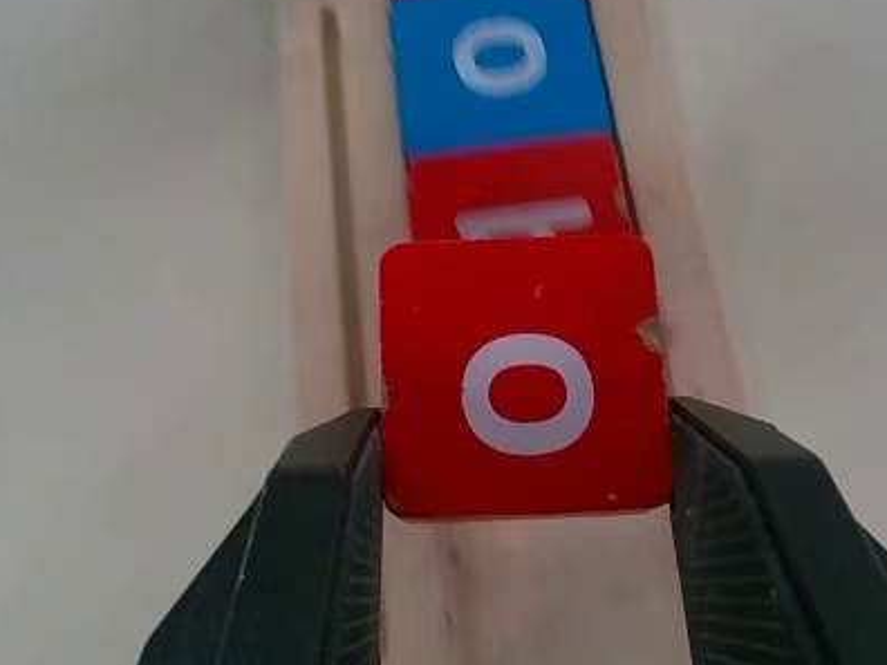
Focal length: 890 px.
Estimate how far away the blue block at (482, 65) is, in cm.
14.2
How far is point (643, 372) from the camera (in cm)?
9.7
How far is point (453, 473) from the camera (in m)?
0.096
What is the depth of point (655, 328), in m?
0.100
